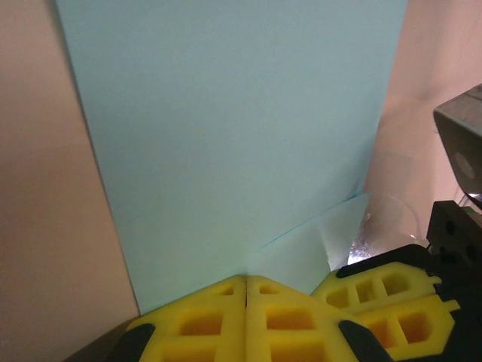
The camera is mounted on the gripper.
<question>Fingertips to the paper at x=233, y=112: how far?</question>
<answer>approx. 5.7 centimeters</answer>
